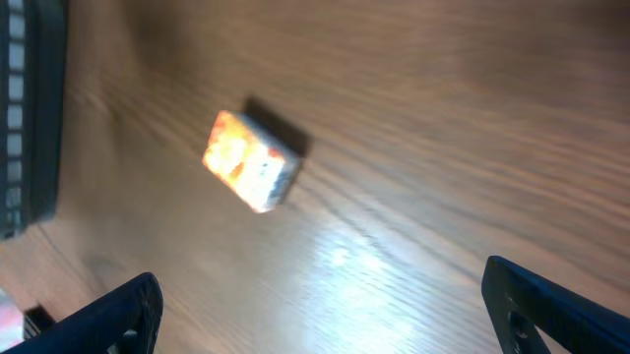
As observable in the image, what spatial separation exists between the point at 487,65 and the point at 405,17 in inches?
2.37

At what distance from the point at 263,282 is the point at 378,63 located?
0.684 feet

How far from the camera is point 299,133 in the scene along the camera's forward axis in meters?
0.252

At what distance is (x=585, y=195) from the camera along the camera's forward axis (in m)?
0.172

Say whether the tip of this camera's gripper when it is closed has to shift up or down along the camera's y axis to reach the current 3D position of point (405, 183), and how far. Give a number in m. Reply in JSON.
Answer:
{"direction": "up", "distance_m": 0.030}

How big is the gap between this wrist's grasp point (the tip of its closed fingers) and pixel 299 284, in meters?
0.185

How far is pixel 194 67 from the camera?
0.299m

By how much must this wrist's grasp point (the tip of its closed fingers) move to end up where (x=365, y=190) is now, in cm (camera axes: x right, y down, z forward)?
(3.9, -2.4, 13.7)

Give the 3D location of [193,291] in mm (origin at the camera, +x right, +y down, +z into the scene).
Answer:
(-126, 123, 338)

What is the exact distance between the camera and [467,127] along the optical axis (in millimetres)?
195

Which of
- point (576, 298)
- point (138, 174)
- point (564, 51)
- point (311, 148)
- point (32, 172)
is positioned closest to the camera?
point (576, 298)

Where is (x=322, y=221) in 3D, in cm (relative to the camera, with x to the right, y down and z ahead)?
(0.8, 3.6, 25.3)

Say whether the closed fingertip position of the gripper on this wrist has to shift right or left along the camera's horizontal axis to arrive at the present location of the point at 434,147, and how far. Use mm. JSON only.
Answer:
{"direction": "right", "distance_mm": 79}

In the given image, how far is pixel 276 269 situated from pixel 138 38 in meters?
0.278

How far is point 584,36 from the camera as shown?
0.164 metres

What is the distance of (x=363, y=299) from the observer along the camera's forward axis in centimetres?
24.3

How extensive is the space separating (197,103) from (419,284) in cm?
24.7

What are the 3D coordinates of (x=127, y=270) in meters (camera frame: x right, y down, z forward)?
(-0.230, 0.119, 0.395)

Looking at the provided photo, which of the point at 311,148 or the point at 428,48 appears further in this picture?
the point at 311,148

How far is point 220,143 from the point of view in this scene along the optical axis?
0.257 meters

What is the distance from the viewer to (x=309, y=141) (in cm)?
24.9

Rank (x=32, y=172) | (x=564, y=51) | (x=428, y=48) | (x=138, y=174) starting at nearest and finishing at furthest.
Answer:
1. (x=564, y=51)
2. (x=428, y=48)
3. (x=138, y=174)
4. (x=32, y=172)

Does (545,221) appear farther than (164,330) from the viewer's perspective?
No

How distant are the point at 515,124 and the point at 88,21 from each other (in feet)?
1.491

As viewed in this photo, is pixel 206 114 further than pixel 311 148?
Yes

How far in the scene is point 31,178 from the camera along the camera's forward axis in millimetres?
421

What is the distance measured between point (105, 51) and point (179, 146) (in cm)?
15.9
